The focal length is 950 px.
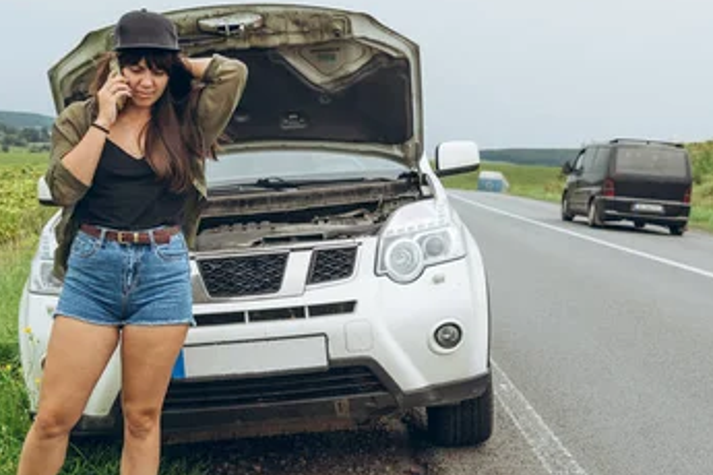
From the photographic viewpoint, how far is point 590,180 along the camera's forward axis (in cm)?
2023

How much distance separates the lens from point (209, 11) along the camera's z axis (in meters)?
4.40

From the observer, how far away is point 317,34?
4598 millimetres

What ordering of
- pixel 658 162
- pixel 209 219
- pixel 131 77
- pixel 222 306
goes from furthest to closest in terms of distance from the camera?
pixel 658 162, pixel 209 219, pixel 222 306, pixel 131 77

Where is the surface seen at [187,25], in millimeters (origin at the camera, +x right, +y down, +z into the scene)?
(-781, -976, 4411)

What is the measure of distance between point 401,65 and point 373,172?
69cm

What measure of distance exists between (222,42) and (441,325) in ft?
5.83

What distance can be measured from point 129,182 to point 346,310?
113 centimetres

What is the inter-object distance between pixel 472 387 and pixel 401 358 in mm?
400

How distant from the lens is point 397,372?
3838 millimetres

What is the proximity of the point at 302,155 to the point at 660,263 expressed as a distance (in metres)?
8.38

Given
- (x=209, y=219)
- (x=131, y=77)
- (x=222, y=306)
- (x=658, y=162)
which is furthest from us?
(x=658, y=162)

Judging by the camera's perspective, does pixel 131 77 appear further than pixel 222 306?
No

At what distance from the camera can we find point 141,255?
121 inches

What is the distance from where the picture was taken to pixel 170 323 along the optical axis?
3133 mm

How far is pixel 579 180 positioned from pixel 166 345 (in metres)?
18.9

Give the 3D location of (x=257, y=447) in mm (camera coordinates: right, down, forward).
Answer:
(-484, 1025, 4603)

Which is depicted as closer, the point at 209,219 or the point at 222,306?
the point at 222,306

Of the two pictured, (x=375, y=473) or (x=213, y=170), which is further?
(x=213, y=170)

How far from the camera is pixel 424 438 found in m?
4.62

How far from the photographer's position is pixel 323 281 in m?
3.88

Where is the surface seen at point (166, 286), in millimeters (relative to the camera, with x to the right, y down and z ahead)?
(-624, 160, 3113)

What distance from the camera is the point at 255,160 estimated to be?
18.0 ft
